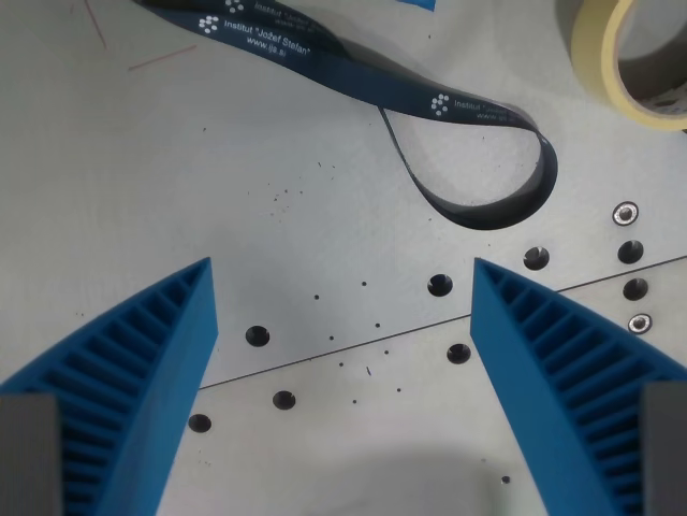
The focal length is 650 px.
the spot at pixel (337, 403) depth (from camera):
20 in
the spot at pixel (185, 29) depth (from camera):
15 in
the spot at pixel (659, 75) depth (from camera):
16 in
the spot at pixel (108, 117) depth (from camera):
16 in
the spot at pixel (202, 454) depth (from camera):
21 in
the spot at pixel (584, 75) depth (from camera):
16 in
